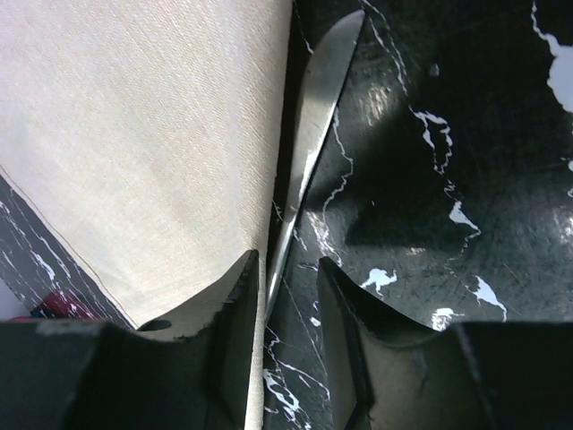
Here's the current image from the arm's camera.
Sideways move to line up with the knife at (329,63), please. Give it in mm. right 15mm
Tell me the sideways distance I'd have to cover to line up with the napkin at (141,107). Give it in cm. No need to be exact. left 7cm
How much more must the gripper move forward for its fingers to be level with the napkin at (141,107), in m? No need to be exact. 0.07m
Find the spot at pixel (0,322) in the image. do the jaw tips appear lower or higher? higher
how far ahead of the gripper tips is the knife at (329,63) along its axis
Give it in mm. 33mm
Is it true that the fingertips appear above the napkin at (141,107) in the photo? no
